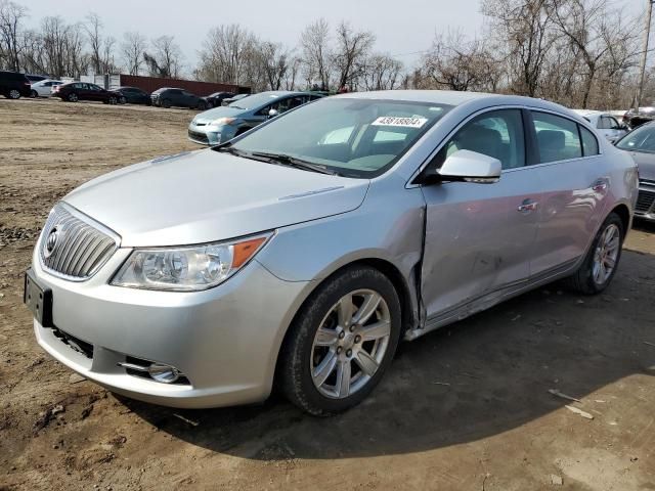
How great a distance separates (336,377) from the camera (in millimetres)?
2779

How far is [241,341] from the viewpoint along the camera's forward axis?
2281 millimetres

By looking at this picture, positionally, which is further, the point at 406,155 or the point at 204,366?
the point at 406,155

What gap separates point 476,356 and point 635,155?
5832mm

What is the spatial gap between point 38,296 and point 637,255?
6.24 metres

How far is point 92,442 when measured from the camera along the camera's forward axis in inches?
99.0

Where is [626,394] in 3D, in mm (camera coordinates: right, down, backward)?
(1759, 875, -3242)

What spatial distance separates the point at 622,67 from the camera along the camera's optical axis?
28.1 metres

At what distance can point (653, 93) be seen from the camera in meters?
34.8

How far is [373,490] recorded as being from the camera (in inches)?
90.7

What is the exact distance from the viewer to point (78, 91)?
3791cm

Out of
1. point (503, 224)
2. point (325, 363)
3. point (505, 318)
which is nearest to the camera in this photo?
point (325, 363)

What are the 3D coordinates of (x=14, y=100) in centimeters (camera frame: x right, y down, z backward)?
(-1798, -833, -3172)

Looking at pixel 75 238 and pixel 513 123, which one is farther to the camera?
pixel 513 123

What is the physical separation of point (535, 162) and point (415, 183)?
1.31 metres

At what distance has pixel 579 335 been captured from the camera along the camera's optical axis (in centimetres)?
404

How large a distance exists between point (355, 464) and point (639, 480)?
1.28 meters

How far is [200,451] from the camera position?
8.17 feet

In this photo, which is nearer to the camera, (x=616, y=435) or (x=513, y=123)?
(x=616, y=435)

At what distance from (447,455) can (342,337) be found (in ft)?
2.40

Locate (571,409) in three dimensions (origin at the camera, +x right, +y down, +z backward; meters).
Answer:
(1.35, 0.91, -3.04)

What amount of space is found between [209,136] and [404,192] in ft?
30.6

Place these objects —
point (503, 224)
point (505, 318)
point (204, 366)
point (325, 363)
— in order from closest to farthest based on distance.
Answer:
point (204, 366) → point (325, 363) → point (503, 224) → point (505, 318)
